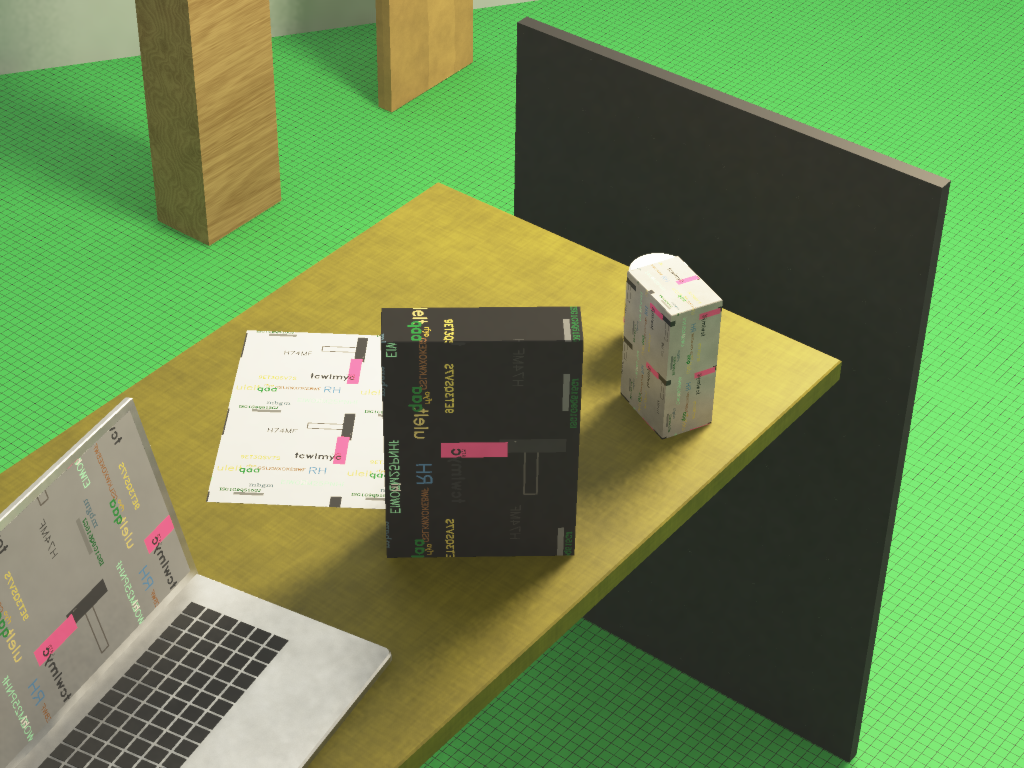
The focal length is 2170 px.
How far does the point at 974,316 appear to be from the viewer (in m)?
3.897

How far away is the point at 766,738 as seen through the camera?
308.8 cm

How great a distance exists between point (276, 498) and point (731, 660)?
1059 mm

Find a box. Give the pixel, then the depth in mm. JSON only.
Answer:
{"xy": [670, 346], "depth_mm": 2256}

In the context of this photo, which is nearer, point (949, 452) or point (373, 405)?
point (373, 405)

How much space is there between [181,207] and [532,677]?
1307 millimetres

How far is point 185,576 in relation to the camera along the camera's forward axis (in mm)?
2127

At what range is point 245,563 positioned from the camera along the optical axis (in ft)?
7.125

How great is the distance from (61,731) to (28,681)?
6.2cm

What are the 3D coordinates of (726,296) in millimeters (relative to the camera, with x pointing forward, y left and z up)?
(2758, -273, 111)

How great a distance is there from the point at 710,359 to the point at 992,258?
1.886m

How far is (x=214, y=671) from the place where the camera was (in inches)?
80.13

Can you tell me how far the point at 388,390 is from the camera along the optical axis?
80.63 inches

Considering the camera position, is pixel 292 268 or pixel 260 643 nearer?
pixel 260 643

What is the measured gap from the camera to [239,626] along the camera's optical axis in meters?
2.083

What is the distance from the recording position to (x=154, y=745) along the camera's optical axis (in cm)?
196.2

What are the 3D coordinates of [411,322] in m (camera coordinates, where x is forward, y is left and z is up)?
(2.038, 0.094, 0.058)

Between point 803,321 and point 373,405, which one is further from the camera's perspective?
point 803,321
